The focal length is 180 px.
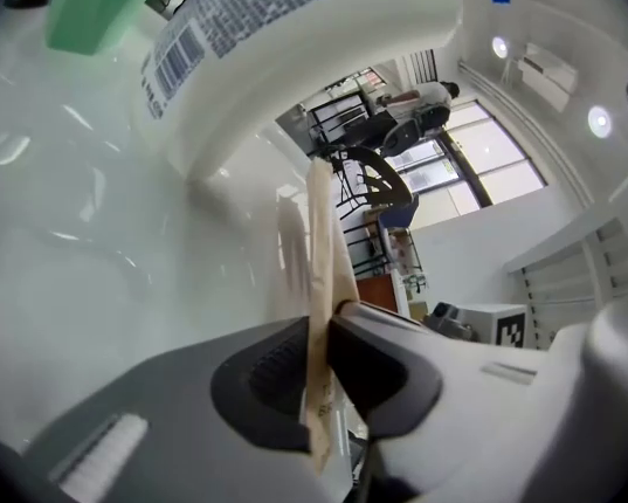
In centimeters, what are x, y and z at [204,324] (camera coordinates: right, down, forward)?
(-5.8, 4.0, 8.3)

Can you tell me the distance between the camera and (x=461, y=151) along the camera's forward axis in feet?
10.18

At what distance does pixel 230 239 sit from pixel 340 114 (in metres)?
2.62

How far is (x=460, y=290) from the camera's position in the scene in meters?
2.52

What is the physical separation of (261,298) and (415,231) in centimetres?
366.9

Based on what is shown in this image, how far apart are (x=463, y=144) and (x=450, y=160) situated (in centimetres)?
63.0

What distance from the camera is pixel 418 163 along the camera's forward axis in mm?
3745

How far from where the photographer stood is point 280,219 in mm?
153

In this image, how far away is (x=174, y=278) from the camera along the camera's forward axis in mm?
75

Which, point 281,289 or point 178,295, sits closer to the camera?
point 178,295

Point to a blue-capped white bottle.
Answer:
(289, 28)

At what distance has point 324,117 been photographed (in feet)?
6.47

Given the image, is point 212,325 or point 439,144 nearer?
point 212,325

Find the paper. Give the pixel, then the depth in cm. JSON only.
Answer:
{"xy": [318, 240], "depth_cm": 10.6}

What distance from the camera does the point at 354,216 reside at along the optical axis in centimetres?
252.8

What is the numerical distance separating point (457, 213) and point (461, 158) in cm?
144.7

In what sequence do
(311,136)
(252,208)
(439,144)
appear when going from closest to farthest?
(252,208), (311,136), (439,144)

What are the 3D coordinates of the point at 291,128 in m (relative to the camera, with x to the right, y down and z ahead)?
(-0.206, -1.106, 1.356)

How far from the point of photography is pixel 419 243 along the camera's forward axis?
10.053 feet
